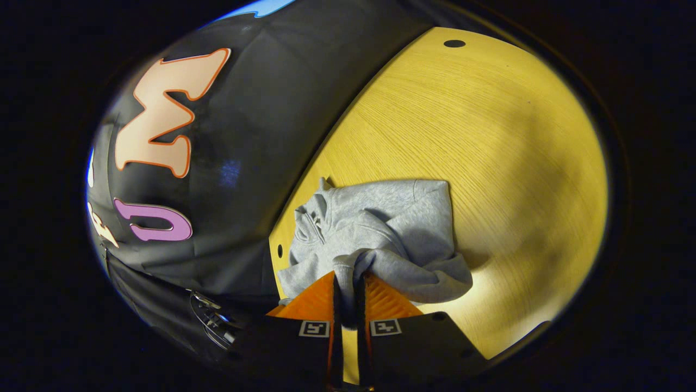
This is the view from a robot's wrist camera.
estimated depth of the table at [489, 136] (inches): 6
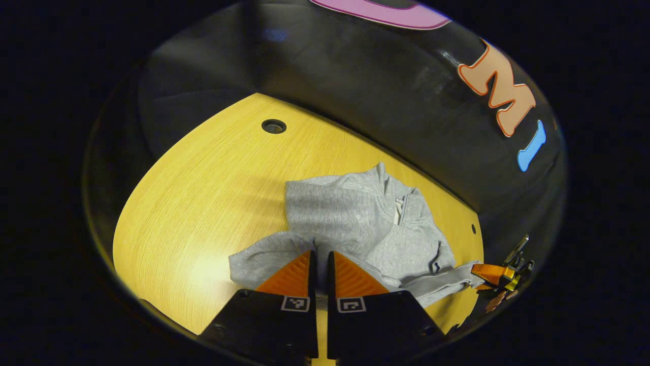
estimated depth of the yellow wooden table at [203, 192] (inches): 7
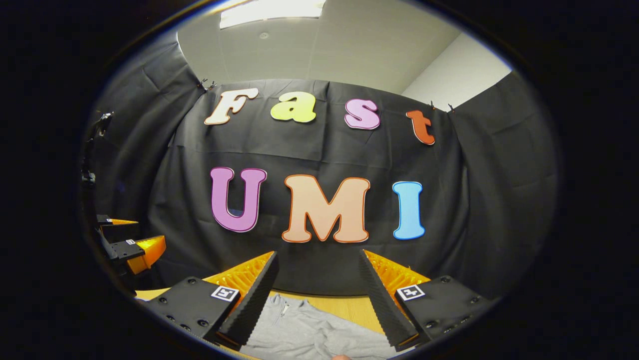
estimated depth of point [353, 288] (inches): 23
